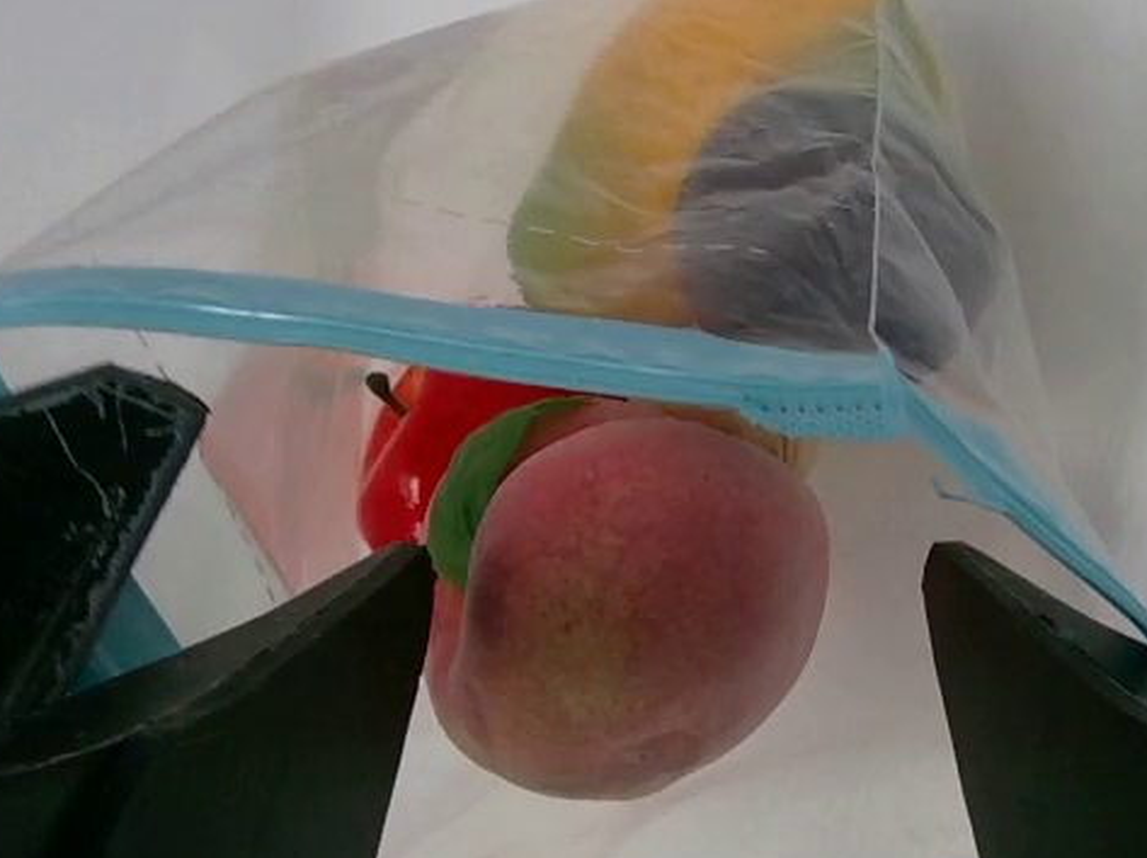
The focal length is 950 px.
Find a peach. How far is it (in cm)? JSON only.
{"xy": [629, 619], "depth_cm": 13.0}
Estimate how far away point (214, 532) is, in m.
0.37
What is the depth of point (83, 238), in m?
0.41
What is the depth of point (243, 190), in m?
0.36
